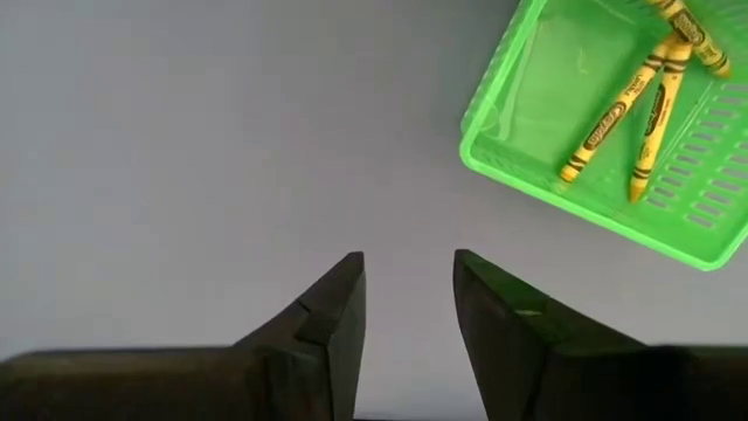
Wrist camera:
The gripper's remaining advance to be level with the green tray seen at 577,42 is 0.122 meters.
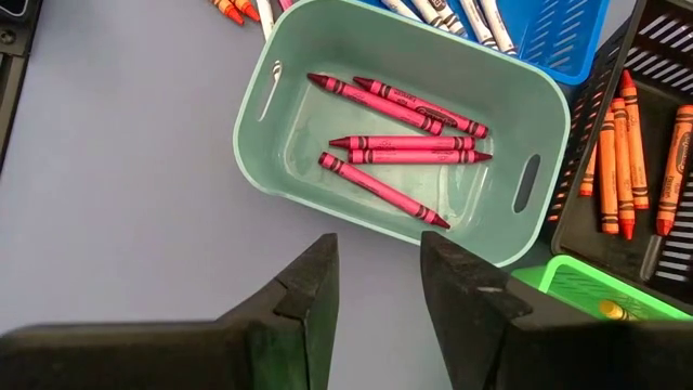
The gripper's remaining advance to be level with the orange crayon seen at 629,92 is 0.141 meters.
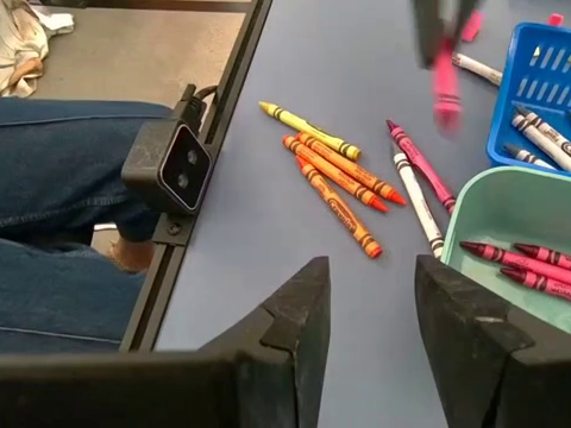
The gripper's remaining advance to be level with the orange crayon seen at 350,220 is 0.136 meters.
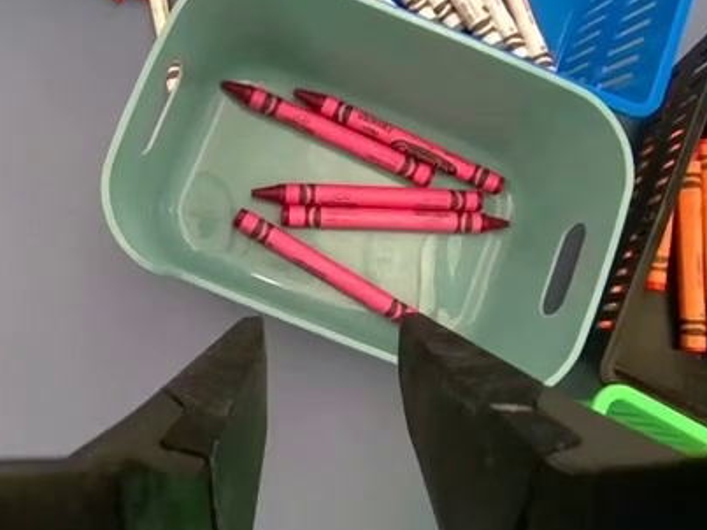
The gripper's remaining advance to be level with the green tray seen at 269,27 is 0.123 meters.
